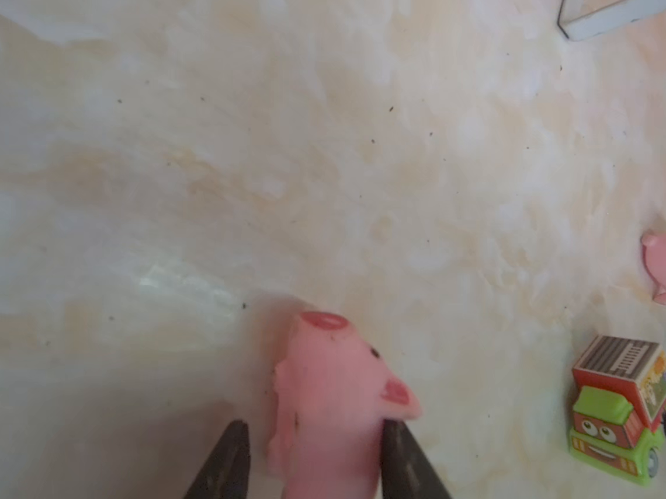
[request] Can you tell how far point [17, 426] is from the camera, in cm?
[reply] The estimated depth of point [17, 426] from the camera is 7.9 centimetres.
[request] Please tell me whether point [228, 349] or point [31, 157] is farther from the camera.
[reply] Depth comparison of point [228, 349] and point [31, 157]: the farther is point [228, 349].
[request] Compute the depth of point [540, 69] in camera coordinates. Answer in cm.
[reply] The camera sees point [540, 69] at a depth of 17.8 centimetres.
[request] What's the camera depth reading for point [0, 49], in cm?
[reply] Measured from the camera, point [0, 49] is 7.4 centimetres away.
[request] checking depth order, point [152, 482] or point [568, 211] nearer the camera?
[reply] Point [152, 482] and point [568, 211] differ in depth, and the closer of them is point [152, 482].
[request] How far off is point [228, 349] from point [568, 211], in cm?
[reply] In the real scene, point [568, 211] and point [228, 349] are separated by 17.0 centimetres, point to point.
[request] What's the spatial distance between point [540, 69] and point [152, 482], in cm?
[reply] Taking depth into account, point [540, 69] and point [152, 482] are 20.5 centimetres apart.
